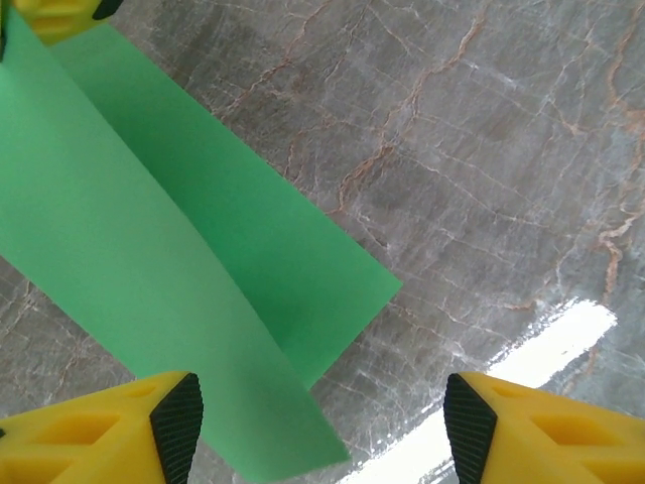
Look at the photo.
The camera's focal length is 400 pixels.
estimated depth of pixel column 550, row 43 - 6.0in
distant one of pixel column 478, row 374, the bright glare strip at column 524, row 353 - the bright glare strip at column 524, row 353
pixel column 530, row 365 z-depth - 5.7in
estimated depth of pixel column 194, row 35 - 6.4in
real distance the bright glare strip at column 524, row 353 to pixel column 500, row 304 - 0.8in
